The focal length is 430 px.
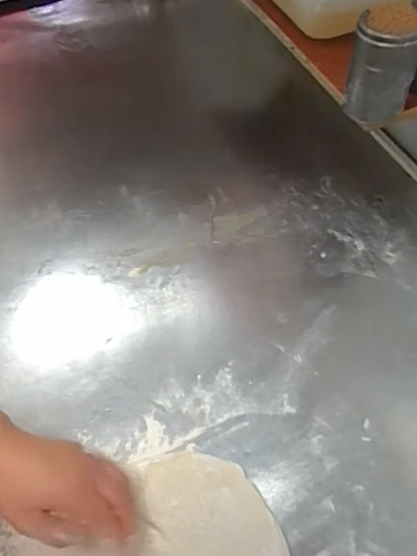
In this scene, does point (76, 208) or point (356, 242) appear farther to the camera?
point (76, 208)

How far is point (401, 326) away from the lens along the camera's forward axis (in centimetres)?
52.9

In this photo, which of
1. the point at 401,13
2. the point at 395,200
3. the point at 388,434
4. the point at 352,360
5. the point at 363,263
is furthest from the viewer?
the point at 395,200

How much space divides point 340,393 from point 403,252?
22.9cm

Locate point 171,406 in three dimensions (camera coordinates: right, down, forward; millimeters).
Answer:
(-43, 148, 495)

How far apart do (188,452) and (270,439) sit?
0.294 feet

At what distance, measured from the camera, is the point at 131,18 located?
47.43 inches

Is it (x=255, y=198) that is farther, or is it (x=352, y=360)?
(x=255, y=198)

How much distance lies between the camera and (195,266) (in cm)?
60.1

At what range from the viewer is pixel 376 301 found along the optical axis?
0.549 metres

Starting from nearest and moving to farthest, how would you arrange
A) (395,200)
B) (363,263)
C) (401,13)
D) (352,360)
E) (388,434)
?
(401,13) < (388,434) < (352,360) < (363,263) < (395,200)

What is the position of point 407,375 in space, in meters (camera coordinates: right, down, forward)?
(0.231, 0.113, 0.496)

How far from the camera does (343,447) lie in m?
0.453

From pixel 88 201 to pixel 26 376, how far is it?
29.8cm

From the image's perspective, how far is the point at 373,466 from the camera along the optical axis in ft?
1.447

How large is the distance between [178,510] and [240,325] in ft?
0.714

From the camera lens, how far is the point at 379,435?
1.502 feet

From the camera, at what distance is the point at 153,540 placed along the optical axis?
40.3 centimetres

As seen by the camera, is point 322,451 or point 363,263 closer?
point 322,451

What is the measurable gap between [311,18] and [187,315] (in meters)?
0.413

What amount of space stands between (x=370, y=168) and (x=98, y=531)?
61.2 cm

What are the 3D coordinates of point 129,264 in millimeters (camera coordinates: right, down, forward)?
(-113, -20, 615)

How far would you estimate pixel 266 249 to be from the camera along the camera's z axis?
0.604m
